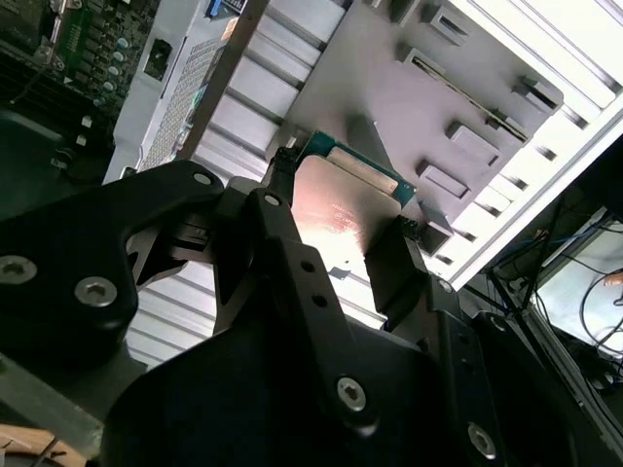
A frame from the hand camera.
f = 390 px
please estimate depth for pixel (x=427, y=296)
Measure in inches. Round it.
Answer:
4
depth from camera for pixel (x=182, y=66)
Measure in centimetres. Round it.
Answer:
22
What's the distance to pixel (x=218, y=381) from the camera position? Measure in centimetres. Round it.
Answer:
6
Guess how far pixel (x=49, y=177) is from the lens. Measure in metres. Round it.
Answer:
0.32
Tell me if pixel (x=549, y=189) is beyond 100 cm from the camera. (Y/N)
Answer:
N
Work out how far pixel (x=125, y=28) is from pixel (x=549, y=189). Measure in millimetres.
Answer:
446
